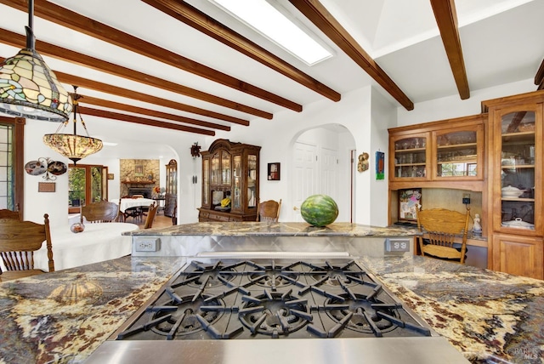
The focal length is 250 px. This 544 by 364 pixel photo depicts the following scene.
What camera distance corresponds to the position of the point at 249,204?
4289 mm

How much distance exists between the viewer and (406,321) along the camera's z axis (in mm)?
708

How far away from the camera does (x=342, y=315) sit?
75 cm

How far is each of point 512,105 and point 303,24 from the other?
2170 mm

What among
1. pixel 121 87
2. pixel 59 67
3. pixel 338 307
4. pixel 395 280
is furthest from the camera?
pixel 121 87

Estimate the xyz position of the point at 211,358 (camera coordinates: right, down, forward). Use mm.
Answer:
(-138, 401, 557)

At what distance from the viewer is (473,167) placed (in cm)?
276

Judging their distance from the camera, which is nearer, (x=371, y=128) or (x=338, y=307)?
(x=338, y=307)

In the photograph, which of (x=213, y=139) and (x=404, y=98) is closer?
(x=404, y=98)

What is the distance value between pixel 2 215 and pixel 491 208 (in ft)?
16.7

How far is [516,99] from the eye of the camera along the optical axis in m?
2.29

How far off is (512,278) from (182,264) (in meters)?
1.49

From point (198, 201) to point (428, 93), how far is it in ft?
15.9

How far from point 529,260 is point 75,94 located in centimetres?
513

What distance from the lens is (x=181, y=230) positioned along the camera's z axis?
1472 mm

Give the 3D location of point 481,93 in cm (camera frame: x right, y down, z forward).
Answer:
(252, -107, 295)

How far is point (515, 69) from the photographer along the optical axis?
96.6 inches

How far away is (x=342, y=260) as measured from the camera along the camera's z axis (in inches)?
49.3

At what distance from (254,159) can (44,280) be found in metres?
3.45

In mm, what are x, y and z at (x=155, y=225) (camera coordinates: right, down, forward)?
(-3431, 1294, 7246)

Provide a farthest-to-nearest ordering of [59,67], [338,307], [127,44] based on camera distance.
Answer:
[59,67], [127,44], [338,307]

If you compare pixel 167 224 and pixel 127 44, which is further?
pixel 167 224

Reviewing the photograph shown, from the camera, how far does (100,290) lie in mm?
907
